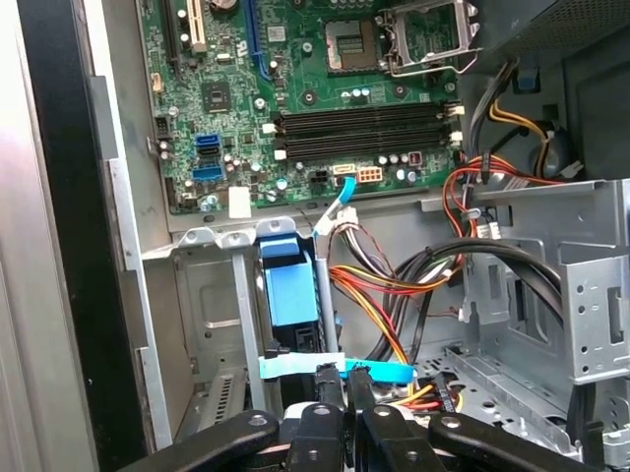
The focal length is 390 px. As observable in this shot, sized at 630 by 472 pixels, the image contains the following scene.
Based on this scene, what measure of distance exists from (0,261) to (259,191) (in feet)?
0.704

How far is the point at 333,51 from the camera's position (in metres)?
0.315

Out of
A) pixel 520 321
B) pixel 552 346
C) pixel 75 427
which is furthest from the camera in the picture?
pixel 75 427

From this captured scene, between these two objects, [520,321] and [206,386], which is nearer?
[520,321]

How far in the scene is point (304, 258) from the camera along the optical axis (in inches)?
7.20

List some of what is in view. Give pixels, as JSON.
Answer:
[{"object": "blue cable", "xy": [390, 373]}]

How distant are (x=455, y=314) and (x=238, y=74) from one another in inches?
10.95

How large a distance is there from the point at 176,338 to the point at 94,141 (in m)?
0.190

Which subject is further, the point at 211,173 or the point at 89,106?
the point at 211,173

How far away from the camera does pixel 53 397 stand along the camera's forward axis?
31.9cm

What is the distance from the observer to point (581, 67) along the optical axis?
33.1cm

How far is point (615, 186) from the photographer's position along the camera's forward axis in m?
0.194

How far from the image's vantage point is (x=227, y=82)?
12.07 inches

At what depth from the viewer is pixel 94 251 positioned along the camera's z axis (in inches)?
5.89

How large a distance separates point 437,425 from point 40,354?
338 millimetres

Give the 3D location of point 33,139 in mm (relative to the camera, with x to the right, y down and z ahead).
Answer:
(-224, -81, 306)

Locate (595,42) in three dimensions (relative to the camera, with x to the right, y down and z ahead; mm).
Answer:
(226, -160, 311)

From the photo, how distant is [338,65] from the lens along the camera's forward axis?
31.6 cm
